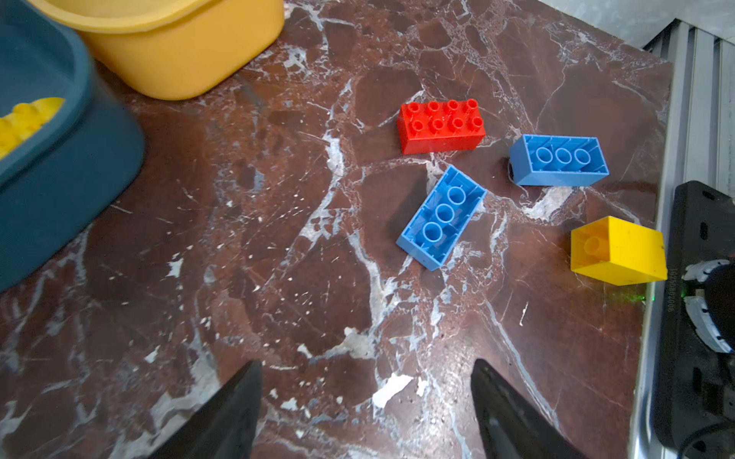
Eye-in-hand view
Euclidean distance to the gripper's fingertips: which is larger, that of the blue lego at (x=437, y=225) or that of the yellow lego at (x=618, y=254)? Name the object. The yellow lego.
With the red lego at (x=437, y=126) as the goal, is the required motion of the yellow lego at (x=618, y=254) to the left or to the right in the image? Left.
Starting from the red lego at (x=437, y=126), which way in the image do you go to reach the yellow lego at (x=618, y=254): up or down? Down.
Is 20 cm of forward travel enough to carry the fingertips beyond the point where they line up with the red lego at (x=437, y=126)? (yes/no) Yes.
